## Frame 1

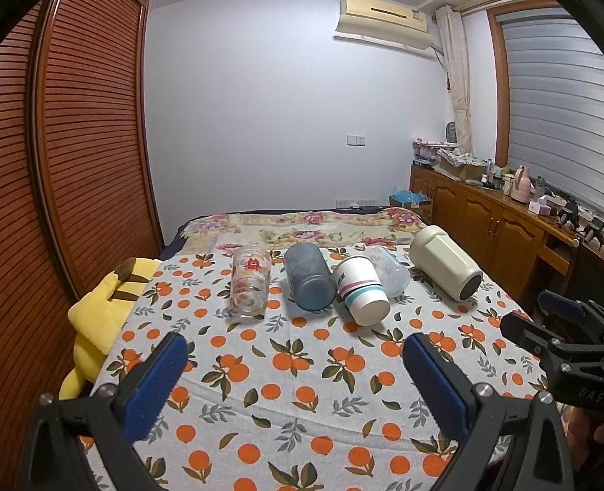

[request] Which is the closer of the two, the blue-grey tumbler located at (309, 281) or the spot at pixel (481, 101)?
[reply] The blue-grey tumbler located at (309, 281).
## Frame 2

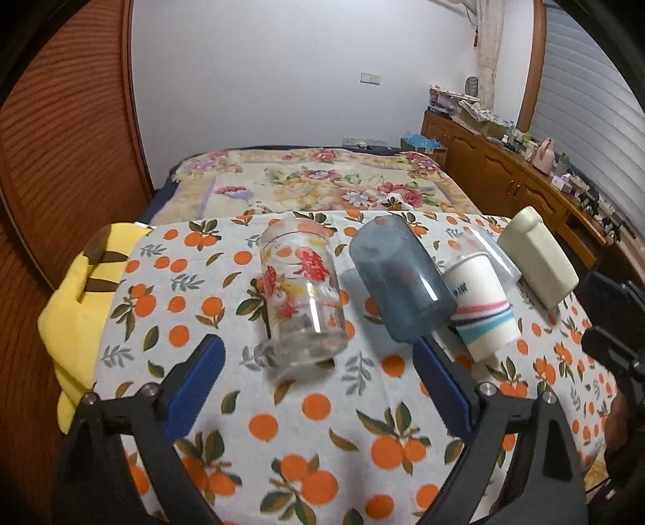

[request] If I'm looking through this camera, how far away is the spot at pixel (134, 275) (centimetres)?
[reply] 22.2 centimeters.
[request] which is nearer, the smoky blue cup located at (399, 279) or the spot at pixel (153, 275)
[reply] The smoky blue cup located at (399, 279).
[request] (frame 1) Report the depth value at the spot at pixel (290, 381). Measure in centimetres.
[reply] 25.4 centimeters.
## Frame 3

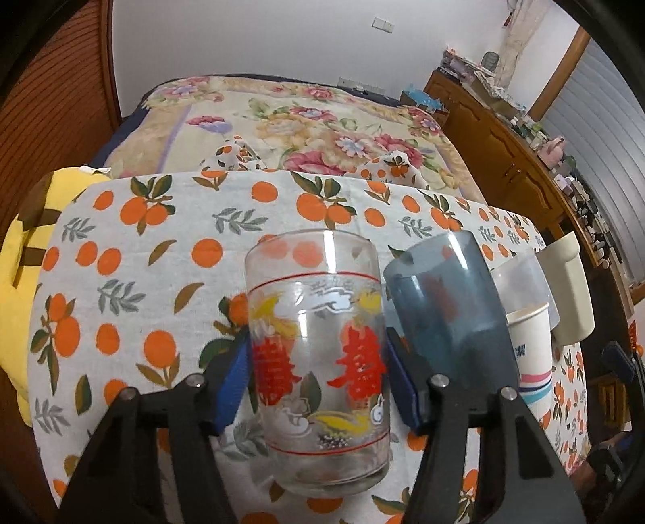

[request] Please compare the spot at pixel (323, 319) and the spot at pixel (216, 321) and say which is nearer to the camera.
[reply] The spot at pixel (323, 319).
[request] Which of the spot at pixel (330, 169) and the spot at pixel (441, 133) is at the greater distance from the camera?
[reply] The spot at pixel (441, 133).
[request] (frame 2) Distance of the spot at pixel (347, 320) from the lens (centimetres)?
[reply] 21.7 centimeters.
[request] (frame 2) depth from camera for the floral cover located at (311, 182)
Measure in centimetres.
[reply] 96.1 centimeters.
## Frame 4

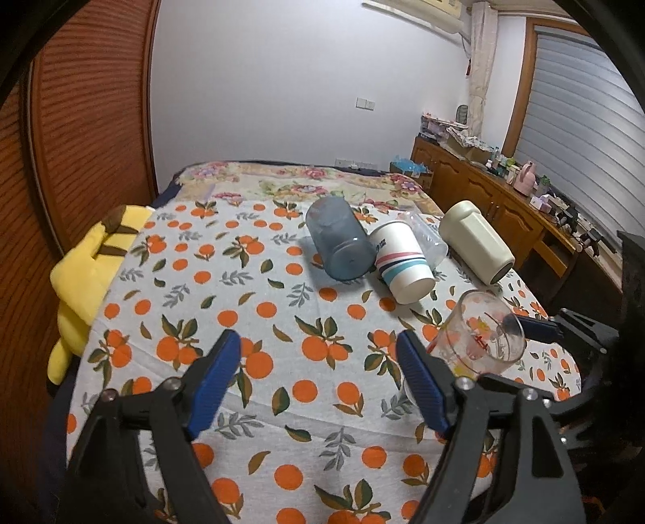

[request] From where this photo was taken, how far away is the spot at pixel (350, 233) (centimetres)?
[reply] 28.0 centimeters.
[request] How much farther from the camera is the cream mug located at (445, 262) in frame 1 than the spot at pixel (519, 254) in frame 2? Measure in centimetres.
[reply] 11.8 centimeters.
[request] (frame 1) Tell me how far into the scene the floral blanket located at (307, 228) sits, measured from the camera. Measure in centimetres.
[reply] 137.6 centimeters.
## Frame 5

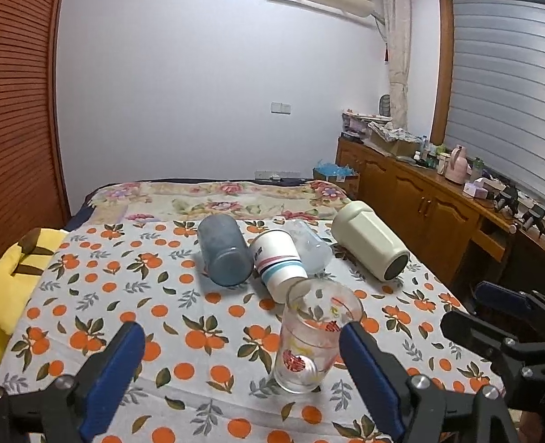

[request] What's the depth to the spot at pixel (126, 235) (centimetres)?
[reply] 44.3 centimeters.
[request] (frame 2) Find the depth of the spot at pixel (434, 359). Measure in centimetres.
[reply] 9.0 centimeters.
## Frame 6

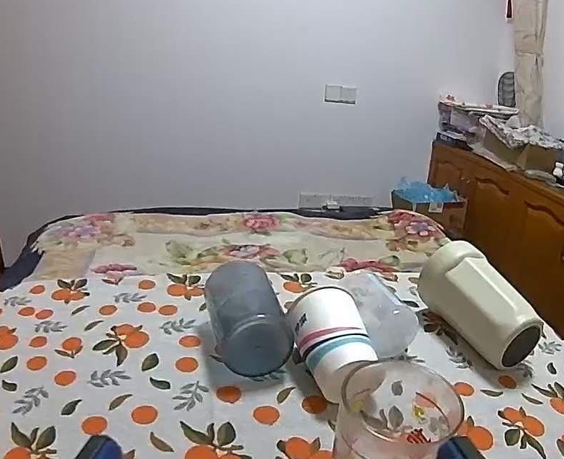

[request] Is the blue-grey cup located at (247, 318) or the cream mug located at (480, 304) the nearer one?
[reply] The blue-grey cup.
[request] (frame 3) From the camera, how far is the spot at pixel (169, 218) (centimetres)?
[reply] 14.9 centimeters.
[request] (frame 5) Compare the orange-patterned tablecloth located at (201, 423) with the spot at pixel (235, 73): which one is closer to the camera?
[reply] The orange-patterned tablecloth located at (201, 423).
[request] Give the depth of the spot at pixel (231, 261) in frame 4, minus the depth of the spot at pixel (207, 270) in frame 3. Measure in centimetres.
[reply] 15.2 centimeters.
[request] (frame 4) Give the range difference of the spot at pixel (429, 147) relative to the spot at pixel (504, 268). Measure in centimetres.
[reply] 160.9 centimeters.
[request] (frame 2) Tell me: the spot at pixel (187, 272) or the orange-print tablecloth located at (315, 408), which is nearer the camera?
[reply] The orange-print tablecloth located at (315, 408).
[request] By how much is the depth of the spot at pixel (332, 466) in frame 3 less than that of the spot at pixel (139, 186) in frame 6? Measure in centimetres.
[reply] 217.5 centimeters.
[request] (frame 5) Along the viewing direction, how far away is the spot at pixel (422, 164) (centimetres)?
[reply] 181.1 centimeters.
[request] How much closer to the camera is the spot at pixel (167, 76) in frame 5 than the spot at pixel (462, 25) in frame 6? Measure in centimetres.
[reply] 44.6 centimeters.
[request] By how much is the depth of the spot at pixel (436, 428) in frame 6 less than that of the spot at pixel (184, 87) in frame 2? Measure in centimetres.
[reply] 110.5 centimeters.
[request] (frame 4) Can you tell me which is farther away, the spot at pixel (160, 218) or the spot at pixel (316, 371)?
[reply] The spot at pixel (160, 218).
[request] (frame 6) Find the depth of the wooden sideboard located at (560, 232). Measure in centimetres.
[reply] 151.7 centimeters.
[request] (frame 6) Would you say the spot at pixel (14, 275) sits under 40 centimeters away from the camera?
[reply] Nope.
